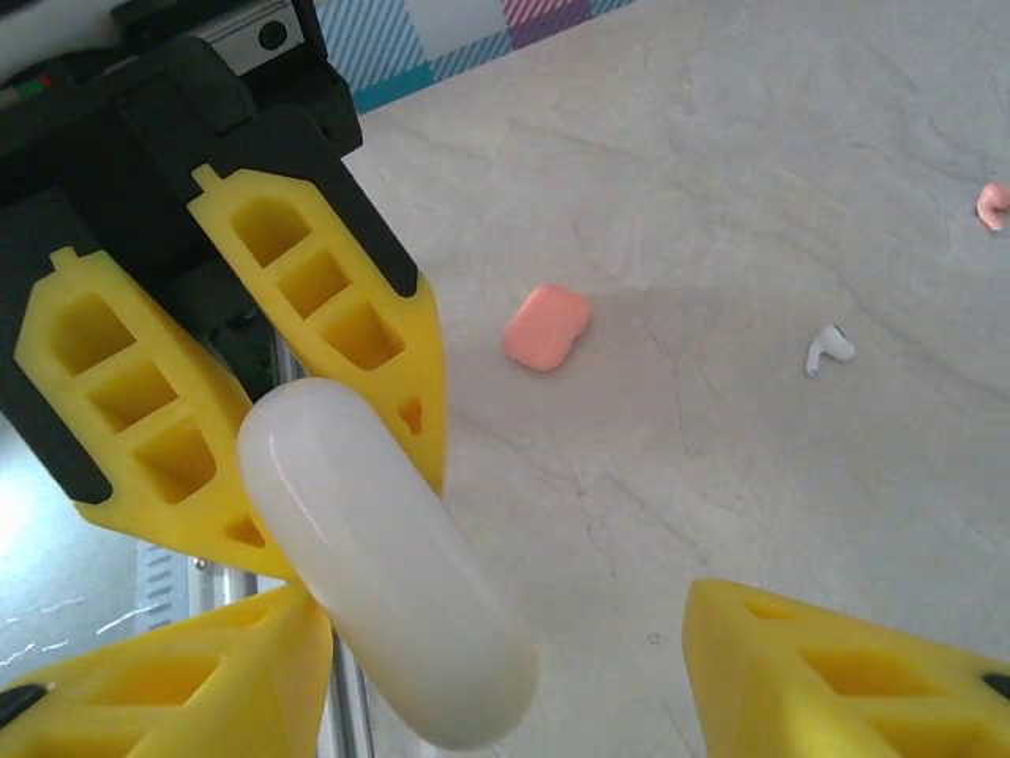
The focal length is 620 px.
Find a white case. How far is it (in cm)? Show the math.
Position in the image: (387, 553)
Opposite edges: (325, 609), (451, 518)
Size in pixels = sqrt((451 - 325)**2 + (609 - 518)**2) = 155 px
Actual size ~ 2.0 cm
Depth = focal length * actual size / size in pixels = 620 * 2.0 / 155 = 8.0 cm
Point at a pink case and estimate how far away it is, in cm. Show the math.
Position in the image: (546, 327)
Opposite edges: (522, 363), (571, 291)
Size in pixels = sqrt((571 - 522)**2 + (363 - 291)**2) = 87 px
Actual size ~ 5.9 cm
Depth = focal length * actual size / size in pixels = 620 * 5.9 / 87 = 42.0 cm
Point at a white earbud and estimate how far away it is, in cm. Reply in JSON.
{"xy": [827, 346], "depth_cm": 36.7}
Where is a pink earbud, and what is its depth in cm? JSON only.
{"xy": [995, 202], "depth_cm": 37.9}
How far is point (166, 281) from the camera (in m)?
0.120
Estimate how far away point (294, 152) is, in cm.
10.4
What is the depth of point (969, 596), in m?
0.297
